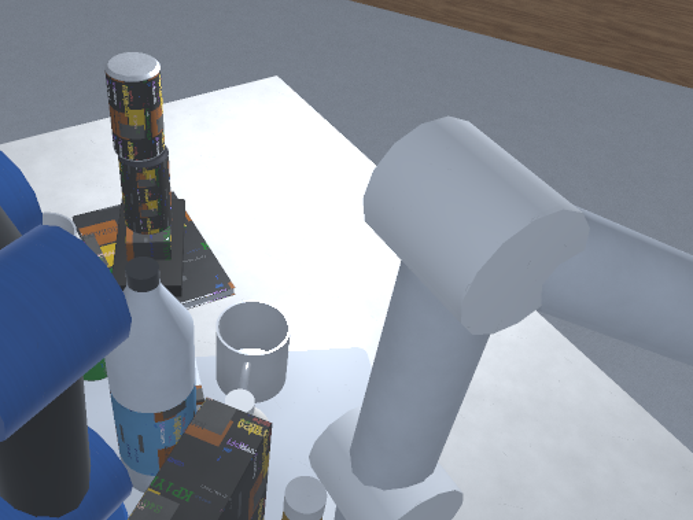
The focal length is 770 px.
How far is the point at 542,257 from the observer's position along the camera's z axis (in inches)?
20.15

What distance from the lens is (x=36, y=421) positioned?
21.80 inches

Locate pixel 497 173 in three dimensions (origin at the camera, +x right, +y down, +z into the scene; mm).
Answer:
(96, -55, 507)

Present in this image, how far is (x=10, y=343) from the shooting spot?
1.569ft

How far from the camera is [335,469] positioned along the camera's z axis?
0.73 m

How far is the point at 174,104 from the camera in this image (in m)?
1.44

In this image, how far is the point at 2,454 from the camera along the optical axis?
23.00 inches

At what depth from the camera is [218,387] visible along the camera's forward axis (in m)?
0.97

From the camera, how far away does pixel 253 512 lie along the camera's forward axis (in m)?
0.72

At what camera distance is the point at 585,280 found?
543 mm
